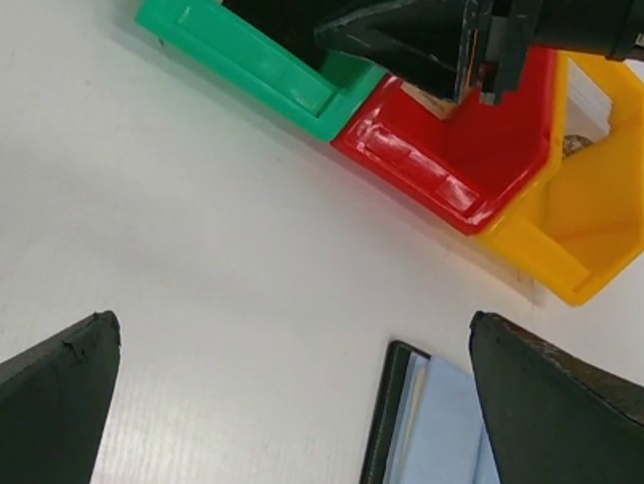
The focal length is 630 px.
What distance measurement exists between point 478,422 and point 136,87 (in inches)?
10.96

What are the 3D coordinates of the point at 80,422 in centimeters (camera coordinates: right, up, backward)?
(-4.7, -3.5, -12.1)

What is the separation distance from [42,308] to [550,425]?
21.9 cm

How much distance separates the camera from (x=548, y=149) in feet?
1.24

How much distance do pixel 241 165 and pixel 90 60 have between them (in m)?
0.09

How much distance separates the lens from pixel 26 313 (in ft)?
0.83

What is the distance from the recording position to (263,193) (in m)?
0.34

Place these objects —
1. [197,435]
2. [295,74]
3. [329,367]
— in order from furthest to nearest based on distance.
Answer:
[329,367]
[295,74]
[197,435]

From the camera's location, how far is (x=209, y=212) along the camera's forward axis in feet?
1.04

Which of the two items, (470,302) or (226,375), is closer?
(226,375)

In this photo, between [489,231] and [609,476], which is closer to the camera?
[609,476]

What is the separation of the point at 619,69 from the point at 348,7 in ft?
0.94

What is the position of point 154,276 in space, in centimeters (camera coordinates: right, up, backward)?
(-7.9, -1.6, -29.2)

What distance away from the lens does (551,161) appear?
0.38 meters

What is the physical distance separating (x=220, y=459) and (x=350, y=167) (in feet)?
0.61

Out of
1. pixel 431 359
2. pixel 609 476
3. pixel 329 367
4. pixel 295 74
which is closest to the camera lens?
pixel 609 476

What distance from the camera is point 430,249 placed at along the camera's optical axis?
1.351ft

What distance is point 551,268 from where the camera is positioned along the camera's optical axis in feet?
1.41

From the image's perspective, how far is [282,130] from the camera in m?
0.36

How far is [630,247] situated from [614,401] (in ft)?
1.28

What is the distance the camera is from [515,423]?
0.12 meters

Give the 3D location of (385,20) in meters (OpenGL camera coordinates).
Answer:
(0.027, 0.097, -0.277)

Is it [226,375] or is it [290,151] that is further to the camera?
[290,151]
